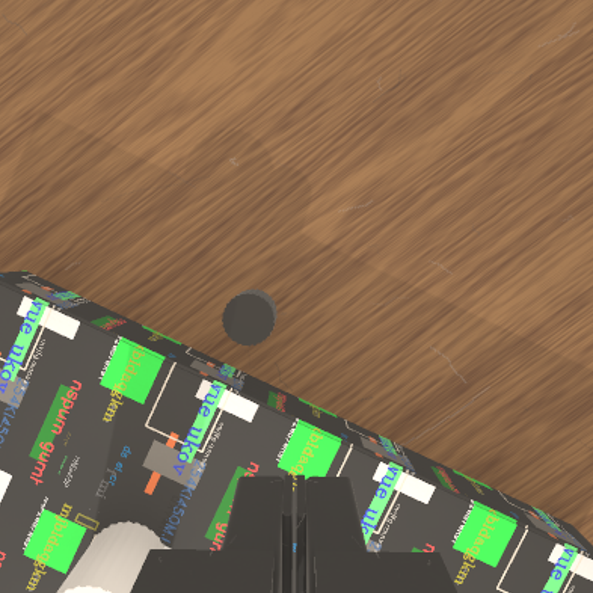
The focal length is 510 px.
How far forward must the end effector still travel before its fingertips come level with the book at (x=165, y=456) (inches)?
Around 1.8 in

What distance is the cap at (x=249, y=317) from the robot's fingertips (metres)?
Around 0.066 m

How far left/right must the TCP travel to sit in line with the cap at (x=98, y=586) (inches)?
Left 2.0 in

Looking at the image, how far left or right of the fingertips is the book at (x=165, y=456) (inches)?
Left 1.6 in

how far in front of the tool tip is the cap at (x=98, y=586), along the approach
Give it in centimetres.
Around 1.3 cm

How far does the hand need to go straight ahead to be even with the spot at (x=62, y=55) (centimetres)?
Around 7.4 cm

